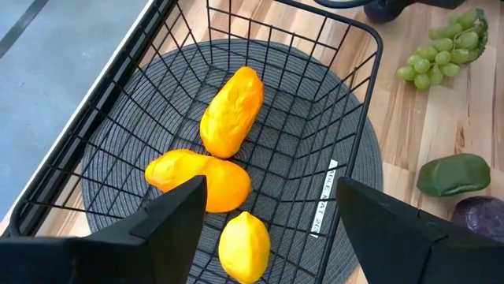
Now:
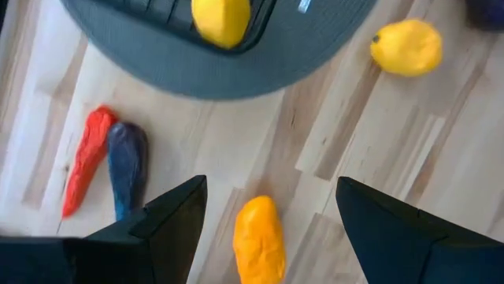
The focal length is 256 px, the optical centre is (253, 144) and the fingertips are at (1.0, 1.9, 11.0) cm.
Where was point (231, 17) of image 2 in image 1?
[257, 263]
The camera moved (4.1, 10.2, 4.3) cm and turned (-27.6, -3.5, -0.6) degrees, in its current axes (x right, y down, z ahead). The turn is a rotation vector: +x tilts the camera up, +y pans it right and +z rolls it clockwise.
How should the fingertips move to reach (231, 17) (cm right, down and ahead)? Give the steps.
Match in image 1: (257, 263)
Lens distortion: small
Without the rotation = (257, 263) rotated by (27.6, 3.5, 0.6) degrees = (271, 132)
Disparity in y = 132 - 17 = 115 px
Pixels from centre = 132 - 144 = -12 px
Depth = (focal length * move down - pixels from centre * move ahead) / disparity = (256 * 10.2 - (-12) * 4.3) / 115 = (2611.2 - (-51.6)) / 115 = 2662.8 / 115 = 23.2 cm
Right of the camera = (x - centre x) * depth / focal length = (231 - 253) * 23.2 / 256 = -2.0 cm
Down from the camera = (y - centre y) * depth / focal length = (17 - 144) * 23.2 / 256 = -11.5 cm
Offset = (right, down, depth) - fingertips = (-2.0, -11.5, 23.2) - (1.0, 1.9, 11.0) = (-3.0, -13.4, 12.2) cm
Between the fingers? no
